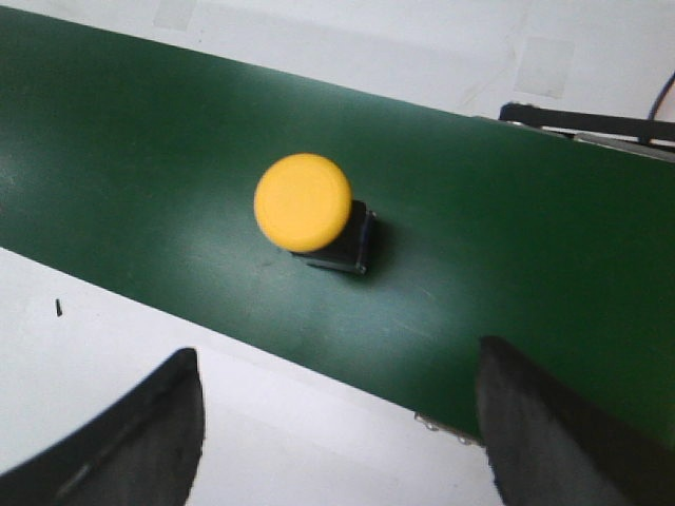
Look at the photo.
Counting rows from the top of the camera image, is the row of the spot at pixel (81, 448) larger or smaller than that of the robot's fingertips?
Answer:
The row number is larger for the spot at pixel (81, 448).
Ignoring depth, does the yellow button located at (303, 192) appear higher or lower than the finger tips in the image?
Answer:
In the image, the yellow button located at (303, 192) appears higher than the finger tips.
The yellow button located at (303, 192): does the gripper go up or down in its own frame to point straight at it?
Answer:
Move the gripper up.
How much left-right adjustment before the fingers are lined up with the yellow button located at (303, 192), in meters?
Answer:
Looks like 0.014 m left.
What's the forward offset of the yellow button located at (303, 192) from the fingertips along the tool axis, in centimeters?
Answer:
Approx. 7.8 cm.
